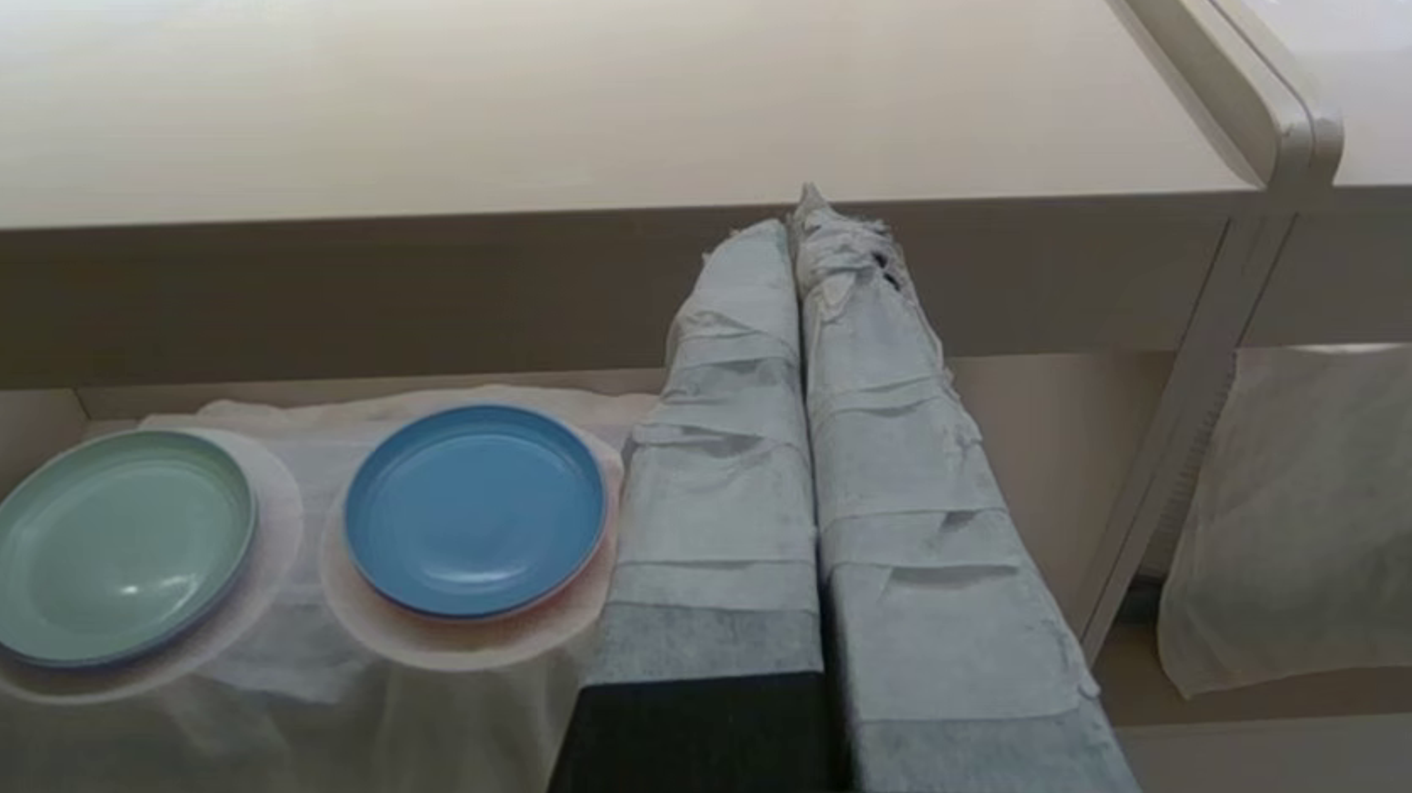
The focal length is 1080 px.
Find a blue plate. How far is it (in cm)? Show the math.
Pixel: (477, 508)
Edges: (349, 543), (601, 480)
Apparent size = √((601 - 349)² + (543 - 480)²) = 260 px
Real size ≈ 19.1 cm
Distance = focal length × real size / apparent size = 1080 × 19.1 / 260 = 79.3 cm
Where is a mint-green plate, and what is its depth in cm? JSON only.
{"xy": [117, 536], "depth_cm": 81.2}
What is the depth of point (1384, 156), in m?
0.474
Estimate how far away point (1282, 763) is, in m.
0.840
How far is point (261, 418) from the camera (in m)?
0.938
